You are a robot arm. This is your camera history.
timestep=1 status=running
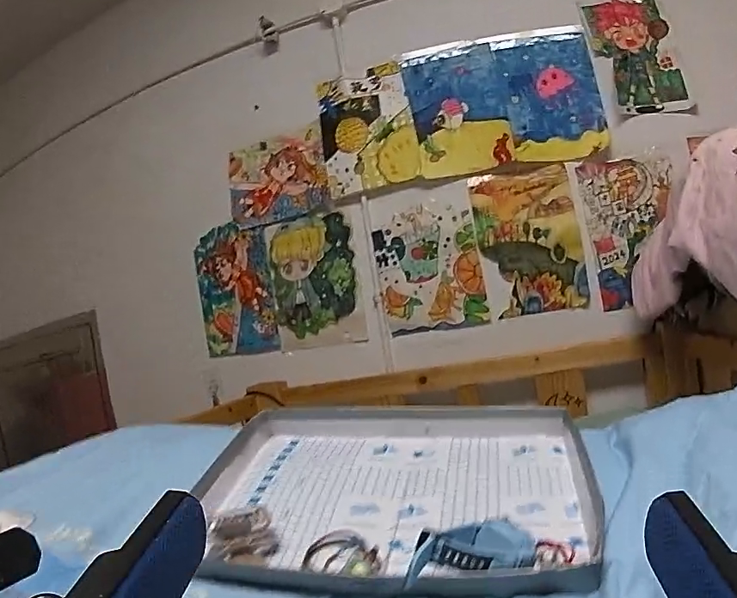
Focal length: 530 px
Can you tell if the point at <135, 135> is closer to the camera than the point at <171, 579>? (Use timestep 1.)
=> no
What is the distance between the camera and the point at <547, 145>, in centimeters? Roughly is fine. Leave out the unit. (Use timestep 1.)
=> 123
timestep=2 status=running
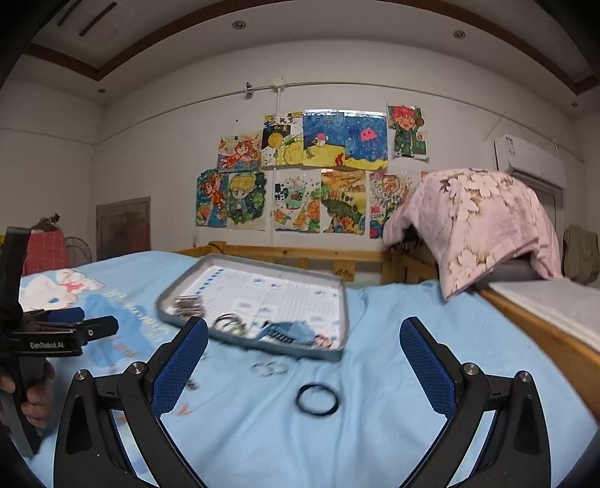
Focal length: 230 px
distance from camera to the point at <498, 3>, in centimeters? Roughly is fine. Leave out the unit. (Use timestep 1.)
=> 126
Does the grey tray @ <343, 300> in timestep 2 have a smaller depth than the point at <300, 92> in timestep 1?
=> yes
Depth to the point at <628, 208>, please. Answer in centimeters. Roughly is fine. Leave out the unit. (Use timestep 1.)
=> 117
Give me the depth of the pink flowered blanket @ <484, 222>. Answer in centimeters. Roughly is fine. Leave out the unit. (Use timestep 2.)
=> 42
